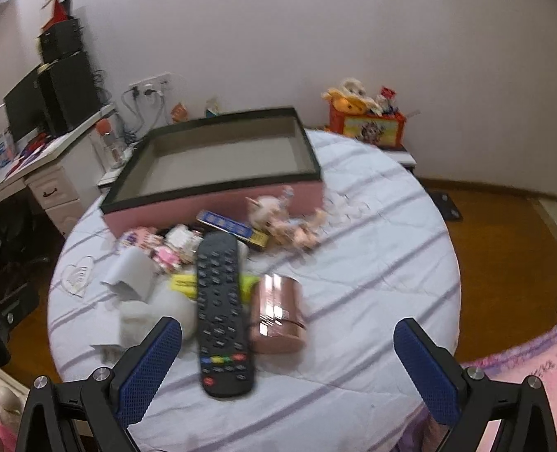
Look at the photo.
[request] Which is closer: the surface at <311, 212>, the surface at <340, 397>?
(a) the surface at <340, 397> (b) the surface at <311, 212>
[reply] a
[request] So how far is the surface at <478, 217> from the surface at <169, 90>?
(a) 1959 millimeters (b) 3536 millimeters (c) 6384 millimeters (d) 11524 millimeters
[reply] a
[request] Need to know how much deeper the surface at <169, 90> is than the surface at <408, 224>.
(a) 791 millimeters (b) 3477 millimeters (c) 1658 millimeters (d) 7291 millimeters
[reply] a
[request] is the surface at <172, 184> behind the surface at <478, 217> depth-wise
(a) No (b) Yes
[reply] a
